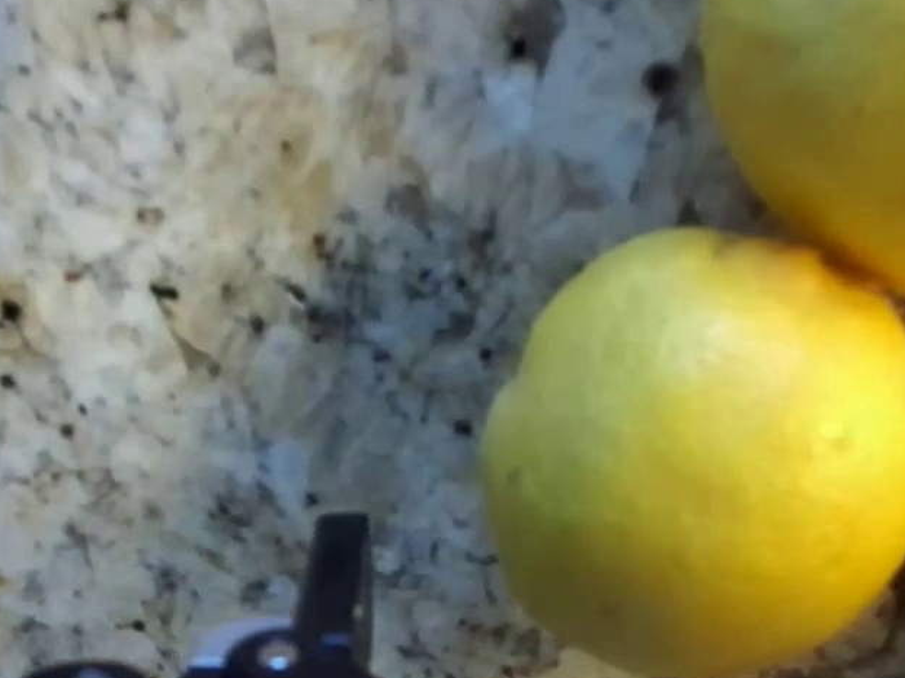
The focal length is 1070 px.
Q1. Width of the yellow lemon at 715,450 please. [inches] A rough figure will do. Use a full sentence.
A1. The width across the yellow lemon at 715,450 works out to 2 in.

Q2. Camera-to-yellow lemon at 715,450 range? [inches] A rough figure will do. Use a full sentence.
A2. From where the picture was taken, the yellow lemon at 715,450 is about 5 in away.

